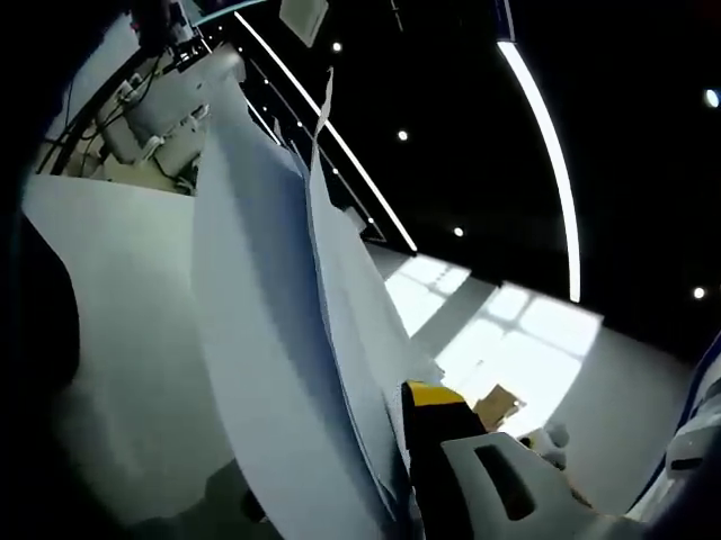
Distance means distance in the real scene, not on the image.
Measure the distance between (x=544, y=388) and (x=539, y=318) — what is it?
973mm

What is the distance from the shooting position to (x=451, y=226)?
3891mm

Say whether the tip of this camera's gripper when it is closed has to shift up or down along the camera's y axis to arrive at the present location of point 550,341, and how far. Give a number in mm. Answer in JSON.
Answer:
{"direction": "down", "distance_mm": 792}

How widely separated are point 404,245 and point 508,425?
471.9 cm

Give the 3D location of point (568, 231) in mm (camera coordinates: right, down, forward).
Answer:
(1652, -353, 1606)

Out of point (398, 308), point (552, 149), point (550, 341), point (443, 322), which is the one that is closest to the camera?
point (552, 149)

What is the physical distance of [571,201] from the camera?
1.392 metres

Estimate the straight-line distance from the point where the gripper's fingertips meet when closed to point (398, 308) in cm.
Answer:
427.3

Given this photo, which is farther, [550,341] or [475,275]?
[475,275]

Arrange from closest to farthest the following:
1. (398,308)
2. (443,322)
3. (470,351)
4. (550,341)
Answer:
1. (550,341)
2. (470,351)
3. (443,322)
4. (398,308)

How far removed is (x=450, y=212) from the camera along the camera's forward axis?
364.6 cm

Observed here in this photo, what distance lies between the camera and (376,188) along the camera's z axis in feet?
13.814

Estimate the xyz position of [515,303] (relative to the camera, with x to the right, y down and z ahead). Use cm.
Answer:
(188.1, 45.6, 295.6)

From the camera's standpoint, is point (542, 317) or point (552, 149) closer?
point (552, 149)

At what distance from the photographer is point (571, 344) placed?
1989mm

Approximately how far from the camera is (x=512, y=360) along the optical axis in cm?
239.7

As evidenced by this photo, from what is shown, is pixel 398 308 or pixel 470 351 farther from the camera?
pixel 398 308

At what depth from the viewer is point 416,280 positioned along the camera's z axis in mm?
4685

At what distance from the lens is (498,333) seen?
279.2 cm

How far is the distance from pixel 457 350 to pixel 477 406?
4.943 feet

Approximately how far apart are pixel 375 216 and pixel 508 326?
4325mm

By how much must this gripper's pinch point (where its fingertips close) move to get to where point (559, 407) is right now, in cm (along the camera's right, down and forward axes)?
(180.7, 134.6, 147.3)

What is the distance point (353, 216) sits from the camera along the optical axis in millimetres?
6207

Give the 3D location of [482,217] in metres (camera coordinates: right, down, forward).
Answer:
(1.445, -0.767, 3.140)

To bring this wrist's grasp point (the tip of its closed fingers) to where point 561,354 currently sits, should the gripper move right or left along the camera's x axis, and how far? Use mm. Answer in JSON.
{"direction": "right", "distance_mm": 2045}

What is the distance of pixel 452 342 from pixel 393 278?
7.656 ft

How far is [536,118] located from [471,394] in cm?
283.1
